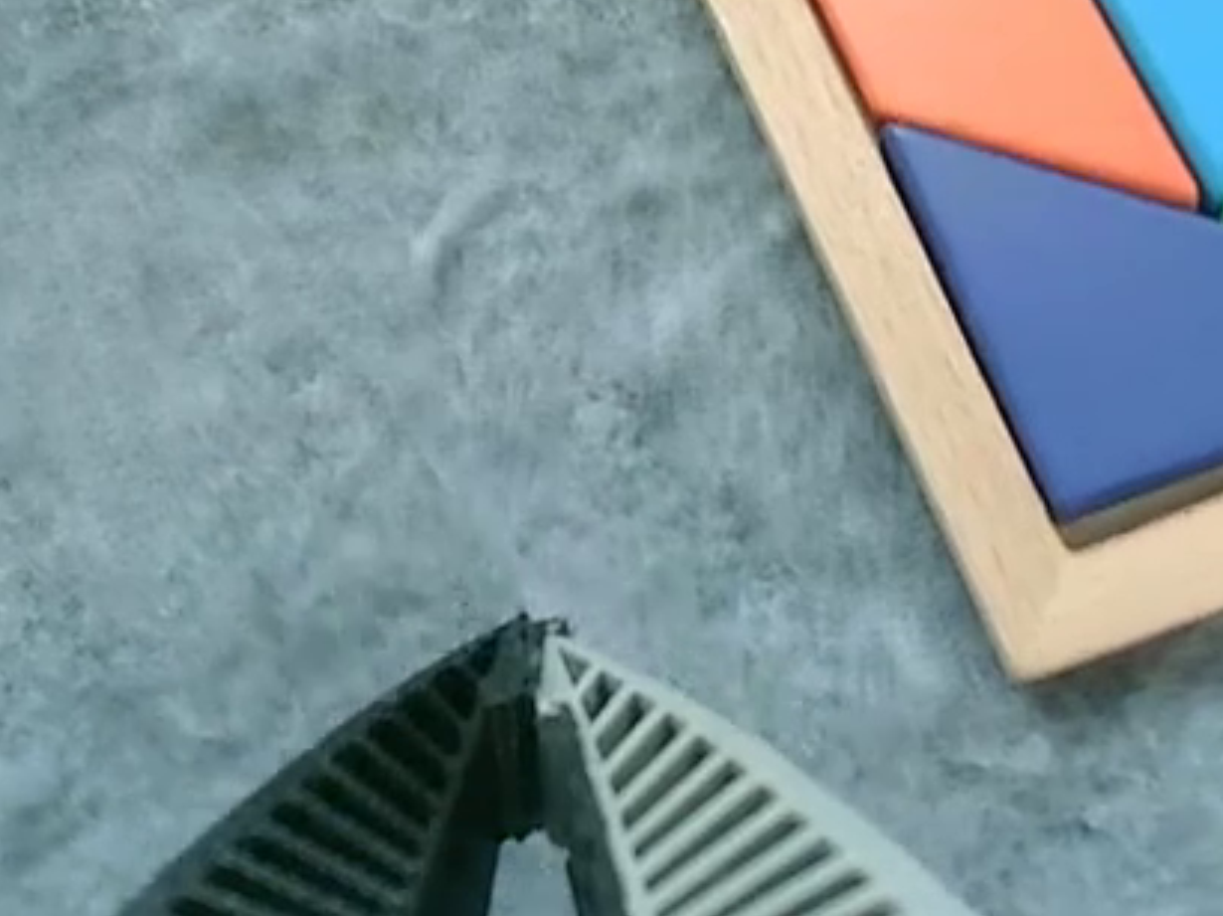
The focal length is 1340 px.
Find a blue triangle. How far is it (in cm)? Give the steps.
Location: (1158, 341)
Opposite edges: (1130, 500), (1217, 221)
Span in the image = sqrt((1217 - 1130)**2 + (500 - 221)**2) = 292 px
Actual span ~ 2.9 cm
Depth = focal length * actual span / span in the image = 1340 * 2.9 / 292 = 13.3 cm
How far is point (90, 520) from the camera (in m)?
0.167
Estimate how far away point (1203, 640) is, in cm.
13.6
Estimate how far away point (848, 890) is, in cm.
9.2
